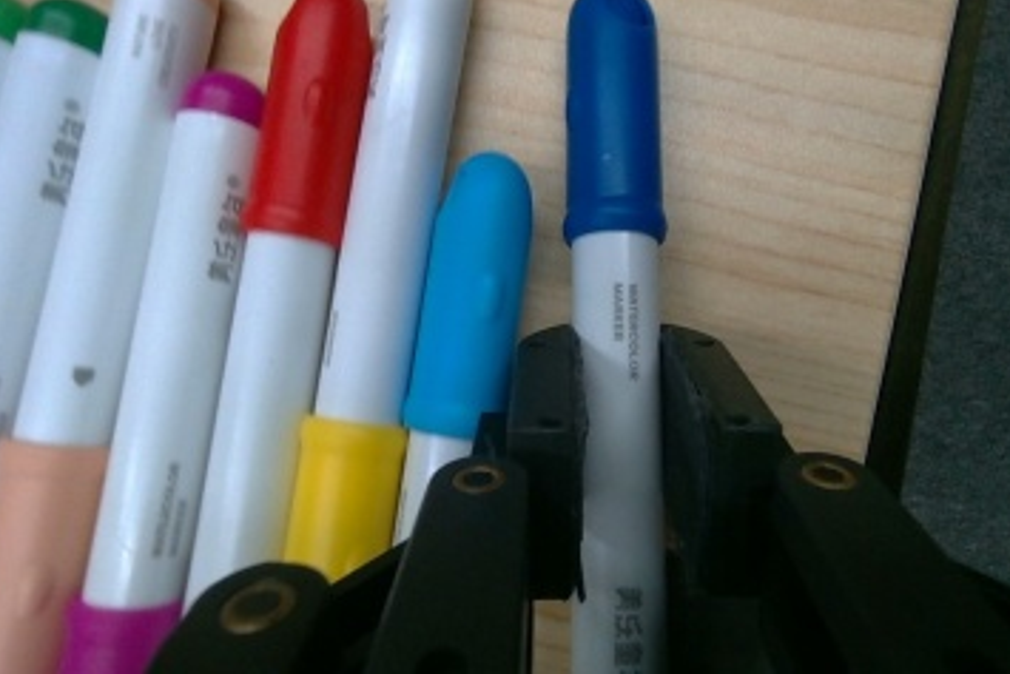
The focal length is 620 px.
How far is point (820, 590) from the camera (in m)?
0.06
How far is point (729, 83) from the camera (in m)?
0.12
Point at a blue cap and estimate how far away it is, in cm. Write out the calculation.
Location: (485, 217)
Endpoints: (450, 436), (496, 155)
Size in pixels = sqrt((496 - 450)**2 + (436 - 155)**2) = 285 px
Actual size ~ 4.7 cm
Distance = focal length * actual size / size in pixels = 620 * 4.7 / 285 = 10.2 cm
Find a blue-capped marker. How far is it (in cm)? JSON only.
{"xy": [615, 197], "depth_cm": 8.5}
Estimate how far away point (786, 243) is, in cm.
11.4
